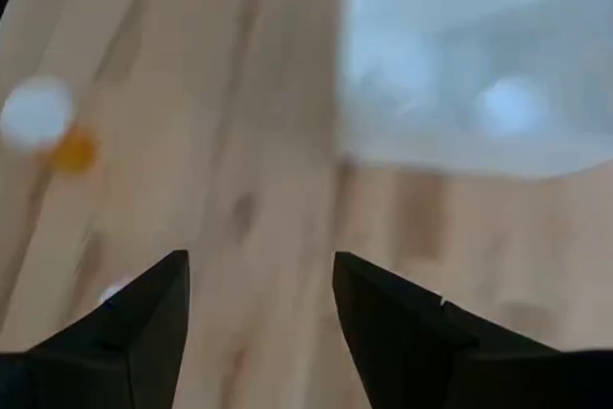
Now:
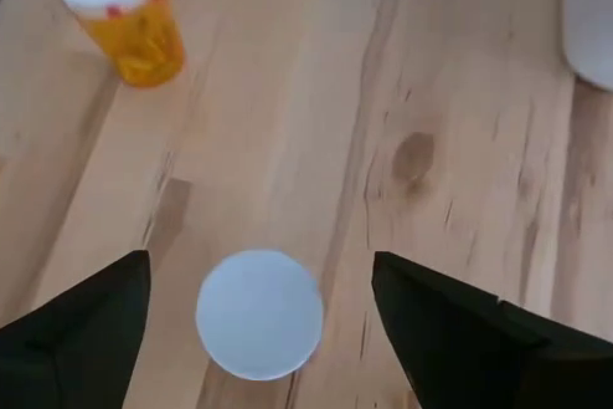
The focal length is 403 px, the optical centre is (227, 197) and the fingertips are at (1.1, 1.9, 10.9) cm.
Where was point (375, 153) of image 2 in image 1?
[219, 208]
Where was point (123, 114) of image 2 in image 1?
[58, 193]
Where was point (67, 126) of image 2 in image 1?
[17, 204]
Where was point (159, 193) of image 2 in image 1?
[85, 242]
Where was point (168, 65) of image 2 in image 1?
[85, 159]
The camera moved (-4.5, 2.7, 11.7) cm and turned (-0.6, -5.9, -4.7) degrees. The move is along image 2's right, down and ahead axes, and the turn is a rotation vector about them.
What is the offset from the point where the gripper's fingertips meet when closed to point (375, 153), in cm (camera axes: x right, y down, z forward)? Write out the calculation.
In image 1: (219, 208)
Lens distortion: small
Corrected for the turn = (219, 208) rotated by (0.6, 5.9, 4.7) degrees = (260, 205)
Parallax in x = 260 - 375 = -115 px
Pixels from centre = 260 - 227 = 33 px
Depth = (focal length × move right - pixels from centre × move ahead) / parallax = (403 × (-4.5) - 33 × 11.7) / (-115) = (-1813.5 - 386.1) / (-115) = -2199.6 / (-115) = 19.1 cm
Right of the camera = (x - centre x) × depth / focal length = (375 - 227) × 19.1 / 403 = 7.0 cm
Down from the camera = (y - centre y) × depth / focal length = (153 - 197) × 19.1 / 403 = -2.1 cm
From the fingertips = (right, down, depth) - fingertips = (7.0, -2.1, 19.1) - (1.1, 1.9, 10.9) = (5.9, -4.0, 8.2) cm
Between the fingers? no
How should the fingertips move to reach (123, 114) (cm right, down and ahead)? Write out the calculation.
In image 1: (58, 193)
Lens distortion: small
Corrected for the turn = (58, 193) rotated by (0.6, 5.9, 4.7) degrees = (106, 177)
Parallax in y = 177 - 114 = 63 px
Pixels from centre = 177 - 197 = -20 px
Depth = (focal length × move down - pixels from centre × move ahead) / parallax = (403 × 2.7 - (-20) × 11.7) / 63 = (1088.1 - (-234)) / 63 = 1322.1 / 63 = 21.0 cm
Right of the camera = (x - centre x) × depth / focal length = (123 - 227) × 21.0 / 403 = -5.4 cm
Down from the camera = (y - centre y) × depth / focal length = (114 - 197) × 21.0 / 403 = -4.3 cm
From the fingertips = (right, down, depth) - fingertips = (-5.4, -4.3, 21.0) - (1.1, 1.9, 10.9) = (-6.5, -6.2, 10.1) cm
Between the fingers? no
